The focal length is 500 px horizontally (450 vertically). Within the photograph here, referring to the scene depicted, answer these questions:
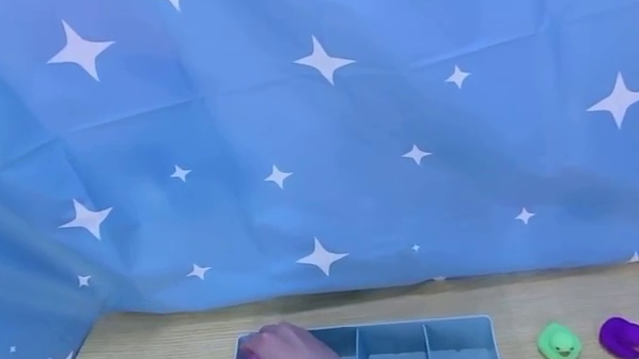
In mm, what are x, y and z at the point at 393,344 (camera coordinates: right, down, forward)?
(87, 216, 585)

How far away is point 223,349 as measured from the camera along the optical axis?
0.654 meters

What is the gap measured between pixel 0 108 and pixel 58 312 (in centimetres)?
31.7

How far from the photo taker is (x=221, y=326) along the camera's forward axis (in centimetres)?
69.5

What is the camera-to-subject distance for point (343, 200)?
60.3 centimetres

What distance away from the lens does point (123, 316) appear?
0.738 metres

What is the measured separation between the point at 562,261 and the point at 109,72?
0.585 m

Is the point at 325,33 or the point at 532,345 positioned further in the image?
the point at 532,345

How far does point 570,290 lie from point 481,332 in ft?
0.475

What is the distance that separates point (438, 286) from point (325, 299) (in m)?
0.161

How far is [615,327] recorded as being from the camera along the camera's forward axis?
54.5 centimetres

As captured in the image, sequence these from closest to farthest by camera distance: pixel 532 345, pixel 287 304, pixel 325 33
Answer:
pixel 325 33 → pixel 532 345 → pixel 287 304

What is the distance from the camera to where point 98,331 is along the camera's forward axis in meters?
0.724

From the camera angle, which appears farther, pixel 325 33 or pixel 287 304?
pixel 287 304

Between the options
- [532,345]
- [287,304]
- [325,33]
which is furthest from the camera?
[287,304]

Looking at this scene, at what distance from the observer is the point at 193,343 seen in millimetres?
671

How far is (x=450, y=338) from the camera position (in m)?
0.570

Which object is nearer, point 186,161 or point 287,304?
point 186,161

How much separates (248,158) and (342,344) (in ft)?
0.841

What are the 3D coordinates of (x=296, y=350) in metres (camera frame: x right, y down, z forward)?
(-0.023, 0.185, 0.485)

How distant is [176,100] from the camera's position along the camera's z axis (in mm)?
534

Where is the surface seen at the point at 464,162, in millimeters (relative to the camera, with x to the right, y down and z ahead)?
(164, -21, 570)

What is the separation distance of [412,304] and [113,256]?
1.242 feet
